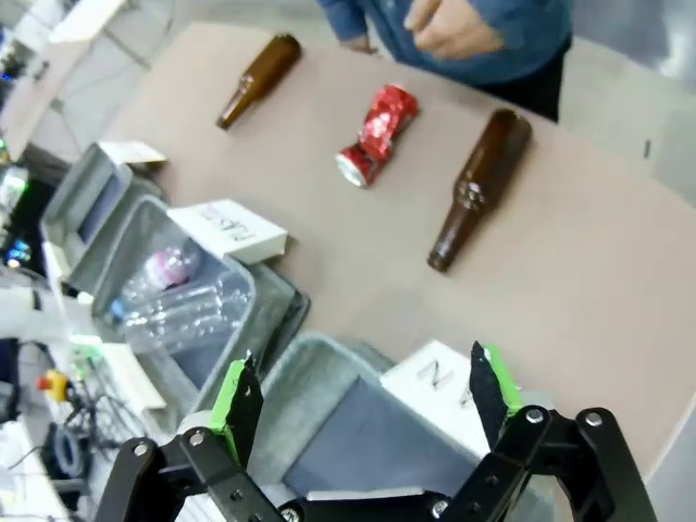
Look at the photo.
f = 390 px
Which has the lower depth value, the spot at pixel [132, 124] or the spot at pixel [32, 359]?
The spot at pixel [132, 124] is in front.
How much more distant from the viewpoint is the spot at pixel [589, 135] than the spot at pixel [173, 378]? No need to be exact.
It's 74 cm farther away.
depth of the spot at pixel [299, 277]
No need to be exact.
The camera is 49 cm from the spot at pixel [299, 277].
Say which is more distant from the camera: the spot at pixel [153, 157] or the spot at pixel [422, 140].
It would be the spot at pixel [153, 157].
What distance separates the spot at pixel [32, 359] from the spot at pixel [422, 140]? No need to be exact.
Just about 234 cm.
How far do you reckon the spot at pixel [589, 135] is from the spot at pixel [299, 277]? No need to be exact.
I get 131 cm.
